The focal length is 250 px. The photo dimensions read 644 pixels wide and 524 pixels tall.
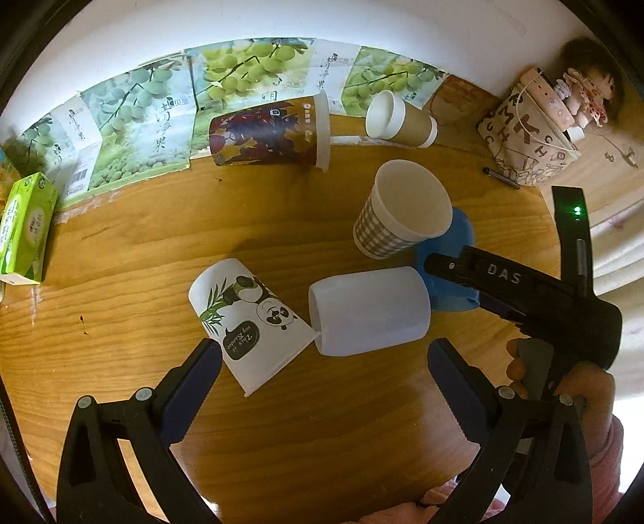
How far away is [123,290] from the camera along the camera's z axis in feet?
0.588

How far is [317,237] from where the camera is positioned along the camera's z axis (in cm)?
23.7

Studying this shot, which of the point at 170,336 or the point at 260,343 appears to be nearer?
the point at 260,343

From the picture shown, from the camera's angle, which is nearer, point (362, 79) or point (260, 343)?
point (260, 343)

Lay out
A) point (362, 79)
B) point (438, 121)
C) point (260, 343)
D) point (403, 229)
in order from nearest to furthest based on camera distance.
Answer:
point (260, 343) → point (403, 229) → point (362, 79) → point (438, 121)

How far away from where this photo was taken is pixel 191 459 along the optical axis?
0.501 feet

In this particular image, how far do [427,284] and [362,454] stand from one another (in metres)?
0.174

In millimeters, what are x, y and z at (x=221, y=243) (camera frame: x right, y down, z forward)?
(-94, -24, 214)

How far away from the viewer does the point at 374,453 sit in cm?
19.0

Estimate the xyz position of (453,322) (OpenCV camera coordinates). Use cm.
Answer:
(14.6, 5.9, 24.6)

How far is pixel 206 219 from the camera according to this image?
0.712 ft

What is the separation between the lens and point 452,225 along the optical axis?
0.712 ft

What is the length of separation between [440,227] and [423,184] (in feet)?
0.129

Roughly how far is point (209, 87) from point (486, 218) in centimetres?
42.4

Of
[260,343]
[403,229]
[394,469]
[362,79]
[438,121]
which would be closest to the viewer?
[260,343]

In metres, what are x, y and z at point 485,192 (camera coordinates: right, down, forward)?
(0.263, -0.125, 0.324)

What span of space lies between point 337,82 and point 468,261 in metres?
0.298

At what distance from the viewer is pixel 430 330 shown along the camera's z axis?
0.777ft

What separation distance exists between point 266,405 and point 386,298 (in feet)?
0.440

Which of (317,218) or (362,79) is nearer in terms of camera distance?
(317,218)

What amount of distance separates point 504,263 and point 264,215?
20.4 centimetres

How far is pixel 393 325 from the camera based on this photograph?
17.7 centimetres

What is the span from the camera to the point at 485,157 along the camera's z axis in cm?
35.8
